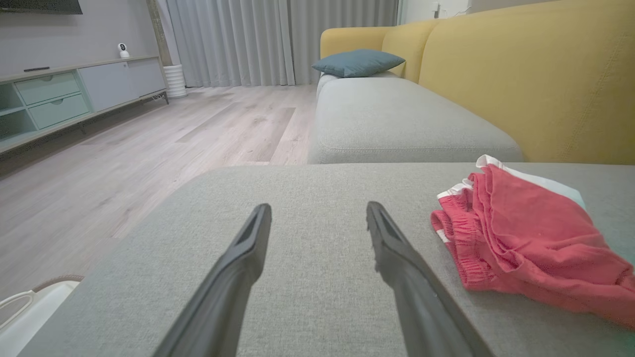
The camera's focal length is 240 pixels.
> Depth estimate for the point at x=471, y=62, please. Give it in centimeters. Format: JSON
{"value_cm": 91.1}
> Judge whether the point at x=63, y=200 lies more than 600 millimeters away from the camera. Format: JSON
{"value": true}
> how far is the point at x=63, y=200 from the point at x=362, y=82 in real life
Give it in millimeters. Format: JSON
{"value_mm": 1557}
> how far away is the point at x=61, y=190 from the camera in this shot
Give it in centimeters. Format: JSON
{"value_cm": 113.1}
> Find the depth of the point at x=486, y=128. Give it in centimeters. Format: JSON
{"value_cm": 66.8}
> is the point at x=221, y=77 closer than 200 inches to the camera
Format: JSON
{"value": true}
